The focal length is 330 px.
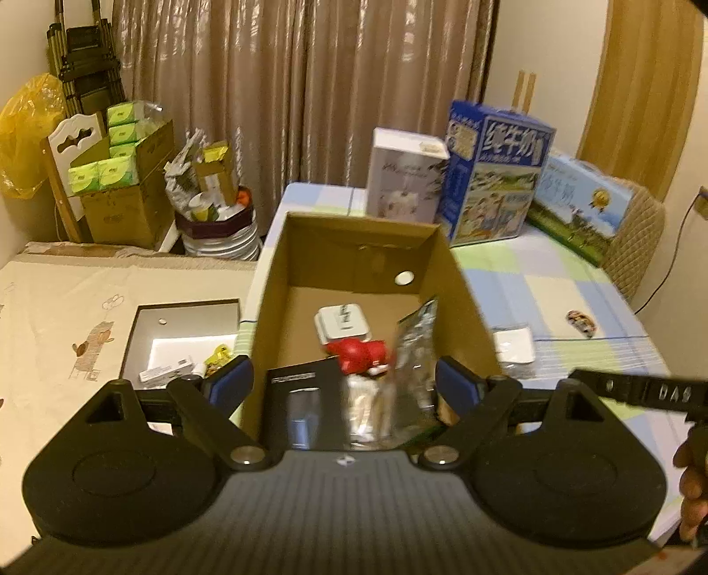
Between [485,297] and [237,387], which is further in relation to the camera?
[485,297]

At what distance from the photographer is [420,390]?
30.8 centimetres

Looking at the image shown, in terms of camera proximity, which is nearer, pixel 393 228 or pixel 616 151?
pixel 393 228

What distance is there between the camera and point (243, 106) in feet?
4.566

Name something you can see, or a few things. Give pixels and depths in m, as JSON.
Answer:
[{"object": "dark open box", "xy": [186, 335], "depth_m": 0.711}, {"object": "white charger", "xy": [343, 320], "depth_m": 0.419}, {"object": "open cardboard box", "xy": [460, 283], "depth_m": 0.363}, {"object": "blue milk carton", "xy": [491, 173], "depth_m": 0.549}, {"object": "white humidifier box", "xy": [405, 176], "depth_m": 0.562}, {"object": "bin", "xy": [217, 220], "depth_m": 1.057}]

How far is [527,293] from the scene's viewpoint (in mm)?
557

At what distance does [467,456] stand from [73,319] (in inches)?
41.08

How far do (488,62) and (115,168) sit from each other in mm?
1581

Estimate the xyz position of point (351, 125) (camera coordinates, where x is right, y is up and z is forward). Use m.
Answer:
(0.027, 0.731, 1.449)

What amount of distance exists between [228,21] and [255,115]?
0.522 meters

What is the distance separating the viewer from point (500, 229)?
66.3cm

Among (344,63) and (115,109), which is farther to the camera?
(344,63)

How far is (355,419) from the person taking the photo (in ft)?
1.059

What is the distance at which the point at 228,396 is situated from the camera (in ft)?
0.350

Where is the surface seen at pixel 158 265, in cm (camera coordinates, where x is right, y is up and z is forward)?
(-58.6, 4.5, 91.5)

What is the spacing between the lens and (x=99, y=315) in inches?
29.03

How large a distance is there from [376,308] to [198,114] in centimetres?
147.6

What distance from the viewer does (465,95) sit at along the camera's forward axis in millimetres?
1291
